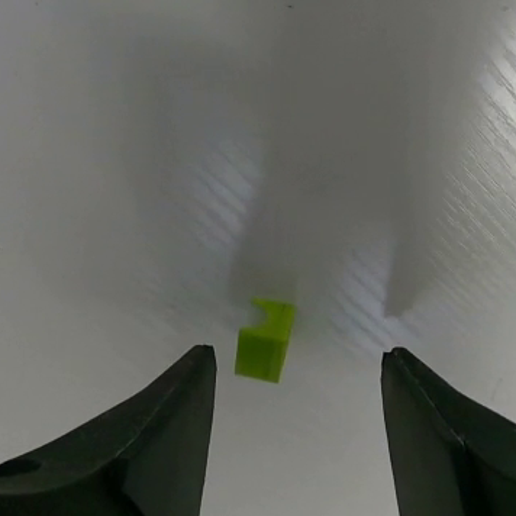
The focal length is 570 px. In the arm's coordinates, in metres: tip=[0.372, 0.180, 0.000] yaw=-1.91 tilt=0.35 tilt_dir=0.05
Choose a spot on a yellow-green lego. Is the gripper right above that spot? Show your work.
Yellow-green lego: pixel (263, 345)
Going straight down, the gripper lands at: (305, 320)
Offset right in the image ≈ -0.009 m
Offset up in the image ≈ 0.000 m
Image right, in the arm's axes = (cos(yaw), sin(yaw)) = (cos(-1.91), sin(-1.91)) = (-0.333, -0.943)
Image up, in the arm's axes = (-sin(yaw), cos(yaw)) = (0.943, -0.333)
Move = offset right · image right + offset up · image up = -0.009 · (-0.333, -0.943) + 0.000 · (0.943, -0.333) = (0.003, 0.008) m
Goal = tip + move = (0.372, 0.180) + (0.003, 0.008) = (0.375, 0.188) m
Length of the move = √(0.003² + 0.008²) = 0.009 m
Lined up (within 0.02 m)? 0.009 < 0.02, so yes
